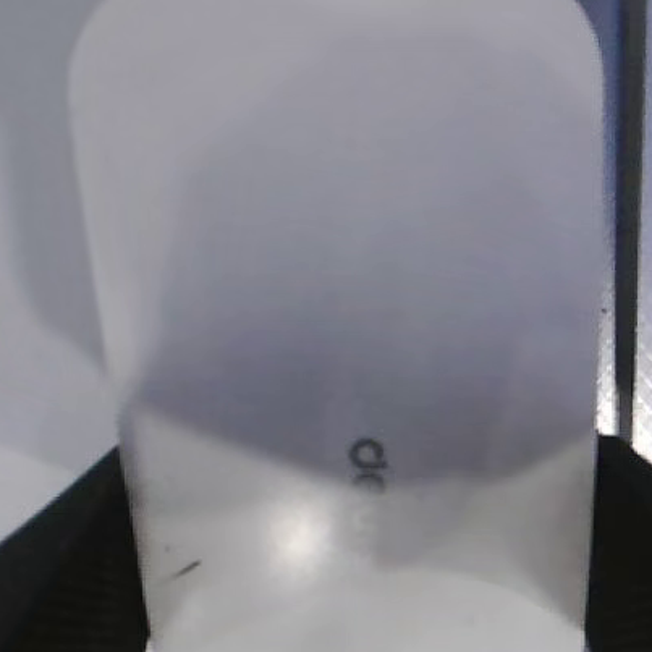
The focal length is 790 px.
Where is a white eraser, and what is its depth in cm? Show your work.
Pixel: (338, 283)
Opposite edges: (105, 347), (597, 347)
Span in the image = 597 − 105 = 492 px
Actual span ≈ 6.0 cm
Distance from the camera = focal length × actual span / span in the image = 790 × 6.0 / 492 = 9.6 cm
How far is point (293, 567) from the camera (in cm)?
10.4
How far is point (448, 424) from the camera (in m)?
0.10
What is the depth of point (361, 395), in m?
0.10
